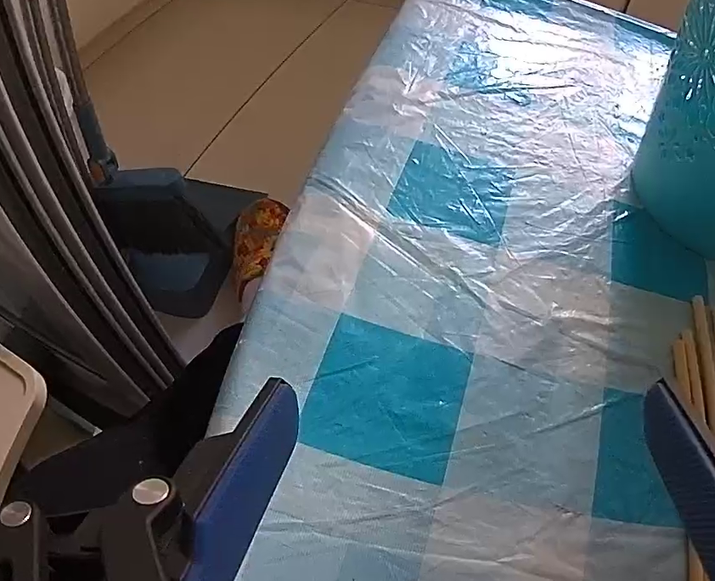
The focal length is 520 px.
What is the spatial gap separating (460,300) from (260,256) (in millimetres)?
466

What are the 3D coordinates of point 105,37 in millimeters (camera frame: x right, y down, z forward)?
(-639, -573, 1050)

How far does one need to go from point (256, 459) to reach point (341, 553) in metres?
0.083

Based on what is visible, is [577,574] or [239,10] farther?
[239,10]

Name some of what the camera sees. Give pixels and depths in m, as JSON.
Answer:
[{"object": "blue-and-white checked tabletop", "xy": [438, 408], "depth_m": 0.191}]

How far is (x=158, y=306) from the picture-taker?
68.7cm

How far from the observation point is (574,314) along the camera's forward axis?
21.4 centimetres

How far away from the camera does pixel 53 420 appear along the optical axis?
43.7cm

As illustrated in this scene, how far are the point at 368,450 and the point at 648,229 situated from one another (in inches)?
7.19

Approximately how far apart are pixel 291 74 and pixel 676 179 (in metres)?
0.936

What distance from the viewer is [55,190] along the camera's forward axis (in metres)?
0.324

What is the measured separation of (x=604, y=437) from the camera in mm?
182

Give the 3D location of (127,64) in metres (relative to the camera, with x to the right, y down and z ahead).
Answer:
(-0.564, -0.503, 1.063)

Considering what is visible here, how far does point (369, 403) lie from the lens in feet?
0.631

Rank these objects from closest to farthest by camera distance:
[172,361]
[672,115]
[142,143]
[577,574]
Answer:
[577,574], [672,115], [172,361], [142,143]

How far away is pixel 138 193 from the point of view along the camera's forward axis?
0.532m

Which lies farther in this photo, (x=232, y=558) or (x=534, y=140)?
(x=534, y=140)

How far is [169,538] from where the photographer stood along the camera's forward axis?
74 mm
